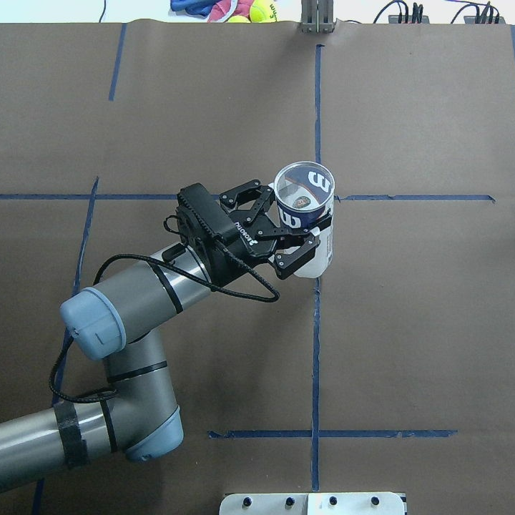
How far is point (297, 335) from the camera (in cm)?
81.0
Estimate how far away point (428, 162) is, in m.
0.928
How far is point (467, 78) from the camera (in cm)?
99.0
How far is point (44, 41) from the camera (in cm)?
102.2
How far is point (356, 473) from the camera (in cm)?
73.8
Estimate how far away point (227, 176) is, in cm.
91.0
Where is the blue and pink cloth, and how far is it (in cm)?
(216, 9), 117.1 cm
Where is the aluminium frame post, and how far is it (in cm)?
(317, 16), 99.2 cm
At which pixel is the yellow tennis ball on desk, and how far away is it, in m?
(260, 11), 1.115 m
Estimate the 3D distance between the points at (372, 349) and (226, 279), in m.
0.300
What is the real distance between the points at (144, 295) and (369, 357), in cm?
38.3
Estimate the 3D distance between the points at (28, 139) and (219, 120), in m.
0.357
